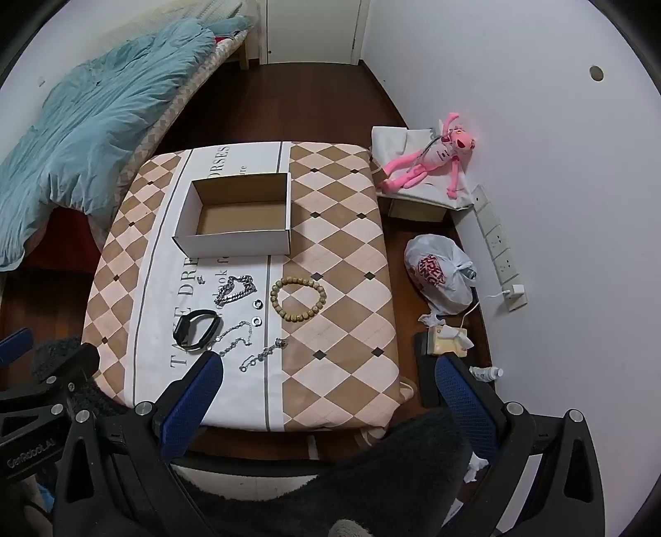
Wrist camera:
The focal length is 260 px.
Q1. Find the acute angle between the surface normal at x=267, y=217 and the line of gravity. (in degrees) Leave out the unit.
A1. 1

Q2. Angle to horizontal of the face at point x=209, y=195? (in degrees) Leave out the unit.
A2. 87

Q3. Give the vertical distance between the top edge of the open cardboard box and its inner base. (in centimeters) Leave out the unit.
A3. 6.7

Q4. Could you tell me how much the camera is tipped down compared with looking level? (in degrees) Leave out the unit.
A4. 63

